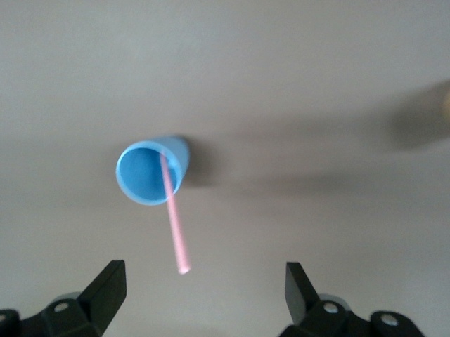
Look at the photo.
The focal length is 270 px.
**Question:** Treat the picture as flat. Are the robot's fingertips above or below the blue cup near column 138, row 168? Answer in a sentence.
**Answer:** The robot's fingertips appear below the blue cup near column 138, row 168 in the picture.

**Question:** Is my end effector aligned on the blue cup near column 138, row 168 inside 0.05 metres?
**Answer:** no

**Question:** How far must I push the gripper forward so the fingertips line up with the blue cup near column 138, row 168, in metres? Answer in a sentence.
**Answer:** The axial distance from the jaws to the blue cup near column 138, row 168 is 0.220 metres.

